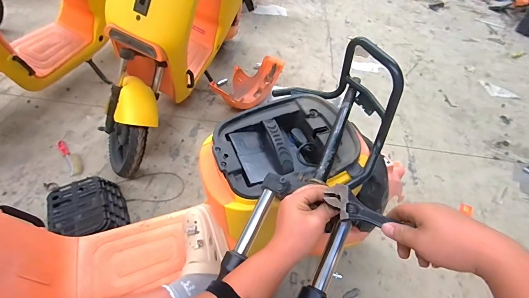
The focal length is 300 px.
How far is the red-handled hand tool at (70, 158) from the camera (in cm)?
135.0
